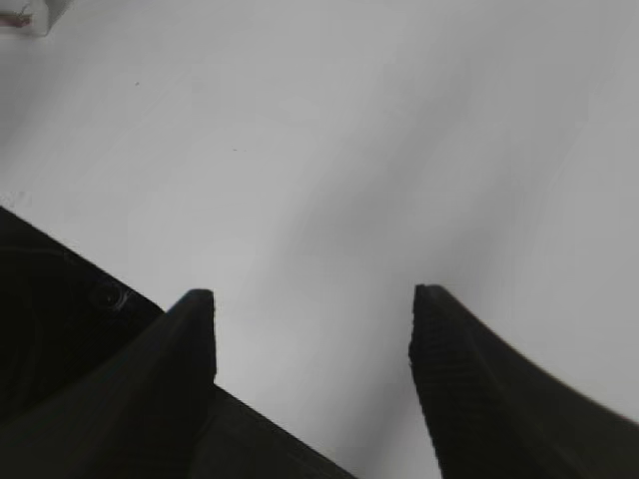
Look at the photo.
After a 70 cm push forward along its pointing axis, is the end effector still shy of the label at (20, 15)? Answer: nope
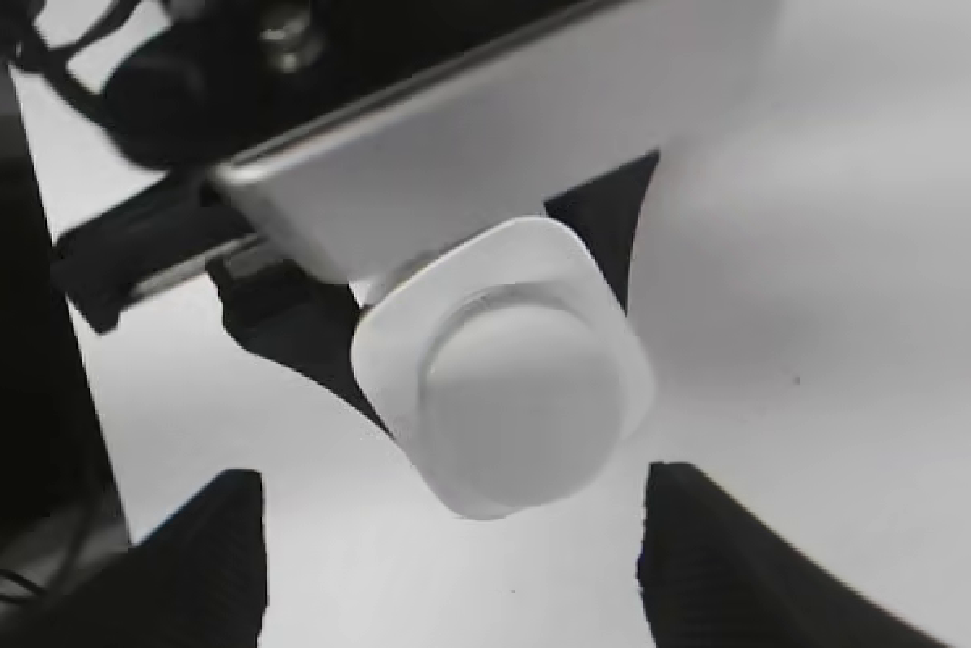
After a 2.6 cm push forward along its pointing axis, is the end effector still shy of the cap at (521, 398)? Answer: yep
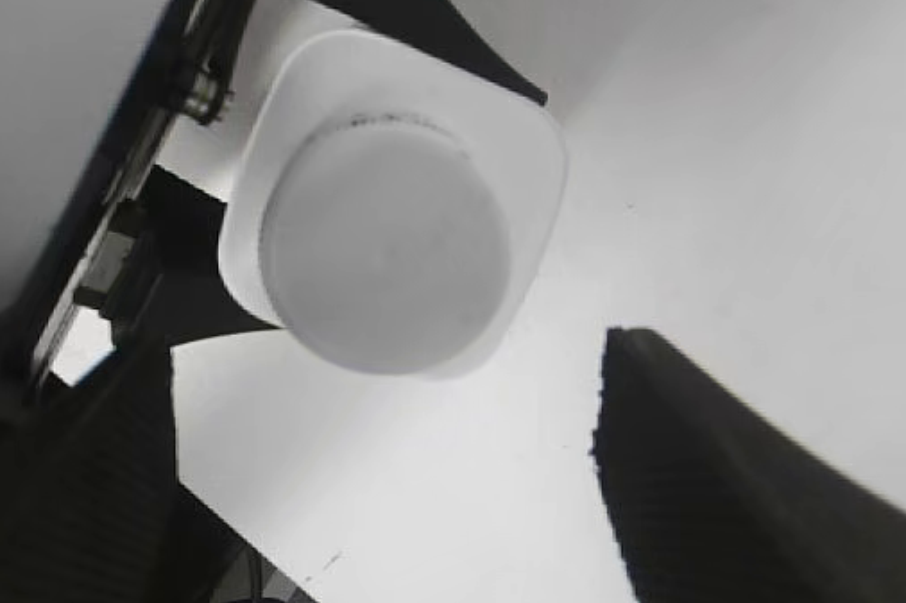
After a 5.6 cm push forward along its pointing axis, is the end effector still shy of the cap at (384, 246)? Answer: nope
